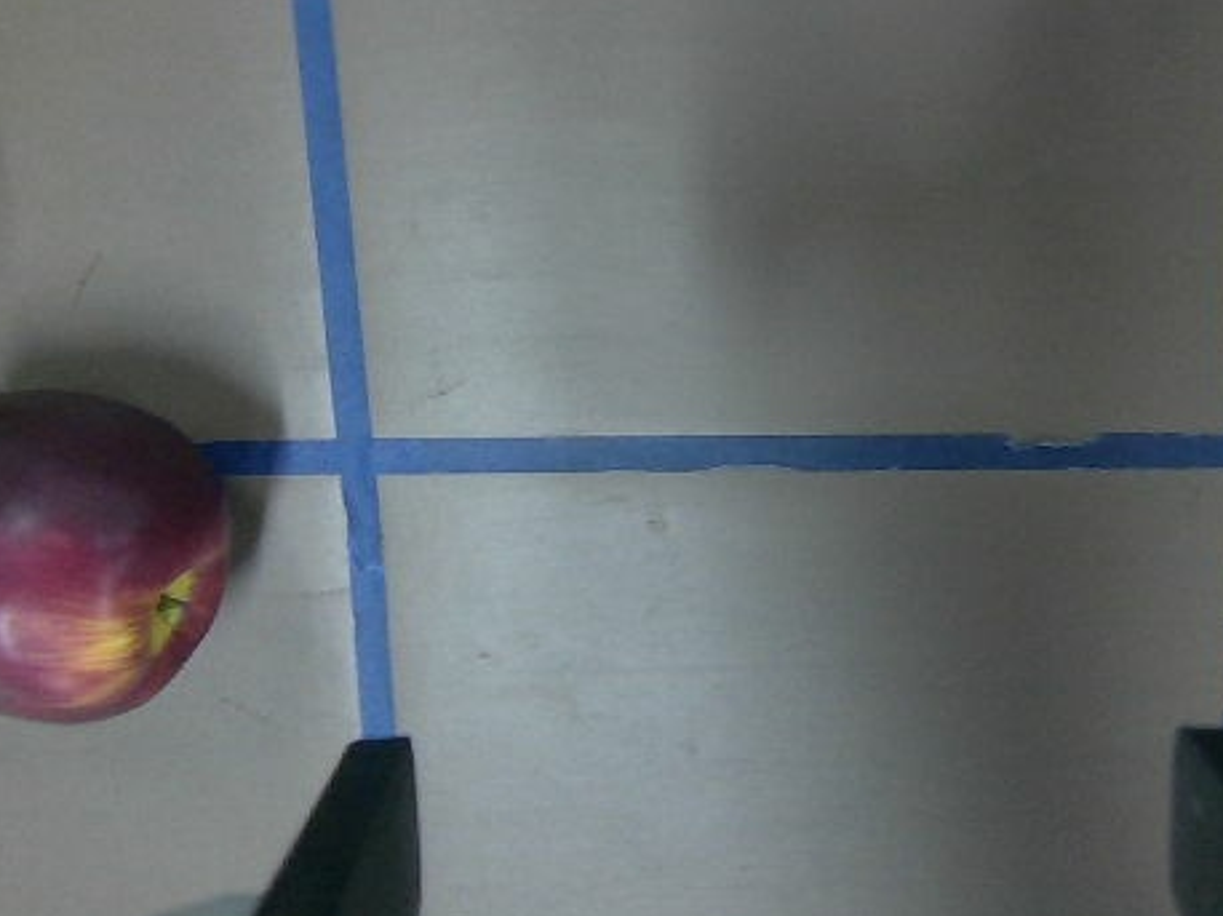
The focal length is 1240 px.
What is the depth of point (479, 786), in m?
0.327
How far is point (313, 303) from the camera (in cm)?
29.8
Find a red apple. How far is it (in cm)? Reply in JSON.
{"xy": [33, 538], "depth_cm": 25.4}
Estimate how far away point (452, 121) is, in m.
0.288
